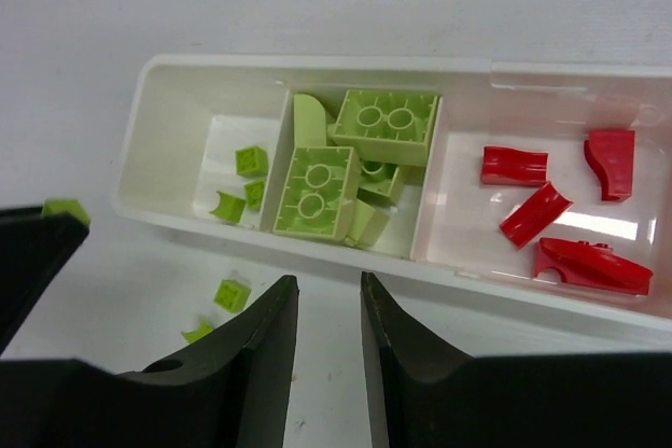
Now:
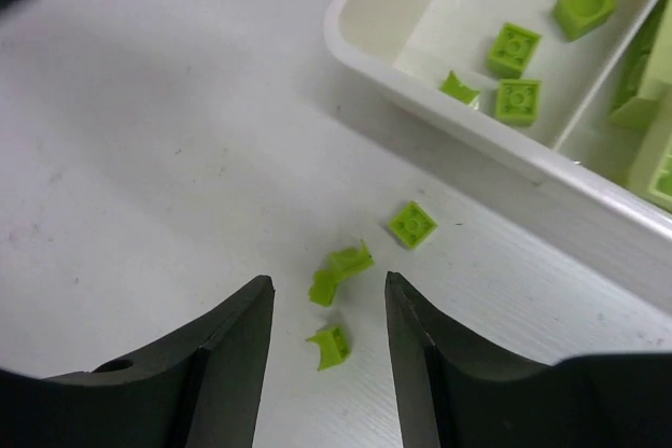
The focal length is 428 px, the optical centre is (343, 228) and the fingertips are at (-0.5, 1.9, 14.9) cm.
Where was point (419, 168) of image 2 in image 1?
[231, 256]
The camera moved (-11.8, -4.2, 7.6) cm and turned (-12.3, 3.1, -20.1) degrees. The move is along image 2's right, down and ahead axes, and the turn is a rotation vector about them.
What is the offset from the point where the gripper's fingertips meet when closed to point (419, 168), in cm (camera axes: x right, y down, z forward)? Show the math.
In image 1: (231, 256)
Lens distortion: small
Corrected for the turn = (231, 256) rotated by (12.3, -3.1, 20.1) degrees = (217, 119)
Disparity in x = 217 - 419 = -202 px
Pixels from centre = 217 - 343 = -126 px
Depth = (focal length · move right - pixels from centre · move ahead) / disparity = (428 · (-11.8) - (-126) · 7.6) / (-202) = (-5050.4 - (-957.6)) / (-202) = -4092.8 / (-202) = 20.3 cm
Right of the camera = (x - centre x) · depth / focal length = (419 - 343) · 20.3 / 428 = 3.6 cm
Down from the camera = (y - centre y) · depth / focal length = (168 - 228) · 20.3 / 428 = -2.8 cm
Offset = (right, down, depth) - fingertips = (3.6, -2.8, 20.3) - (-0.5, 1.9, 14.9) = (4.1, -4.7, 5.4) cm
If I closed now, would that point be between the fingertips? no
